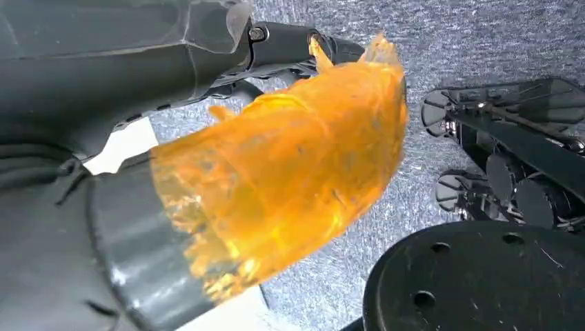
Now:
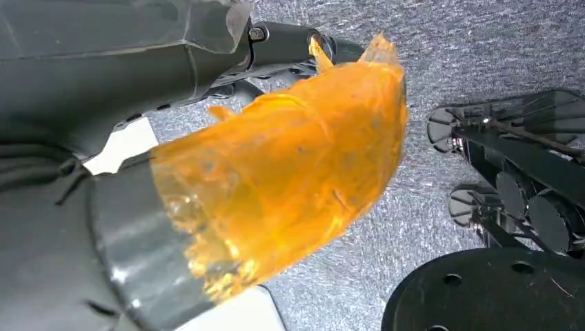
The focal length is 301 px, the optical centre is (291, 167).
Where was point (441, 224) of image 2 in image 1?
[427, 208]
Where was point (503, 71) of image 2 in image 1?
[503, 55]
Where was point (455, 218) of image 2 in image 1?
[441, 203]
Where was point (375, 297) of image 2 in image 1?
[356, 276]
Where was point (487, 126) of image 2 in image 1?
[481, 111]
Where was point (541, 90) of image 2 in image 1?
[539, 78]
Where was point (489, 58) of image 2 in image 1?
[490, 41]
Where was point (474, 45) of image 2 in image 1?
[476, 27]
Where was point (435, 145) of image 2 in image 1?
[428, 128]
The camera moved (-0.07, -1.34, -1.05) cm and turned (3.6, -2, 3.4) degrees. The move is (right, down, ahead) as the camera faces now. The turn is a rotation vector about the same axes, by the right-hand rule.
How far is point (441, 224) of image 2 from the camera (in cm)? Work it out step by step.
Same point in image 1: (427, 208)
Lens distortion: small
Without the rotation = (427, 208) rotated by (-3.6, 2, -3.4) degrees = (444, 220)
Parallax in y = 220 - 224 = -4 px, too small to triangulate
Depth by eye ~ 70.8 cm
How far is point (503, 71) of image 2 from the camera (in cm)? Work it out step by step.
Same point in image 1: (503, 55)
Lens distortion: small
Without the rotation = (503, 55) rotated by (-3.6, 2, -3.4) degrees = (507, 61)
Parallax in y = 61 - 71 = -10 px
Pixels from centre = 61 - 167 = -106 px
Depth = (focal length * move down - pixels from centre * move ahead) / parallax = (301 * (-1.34) - (-106) * (-1.05)) / (-10) = (-403.34 - 111.3) / (-10) = -514.64 / (-10) = 51.5 cm
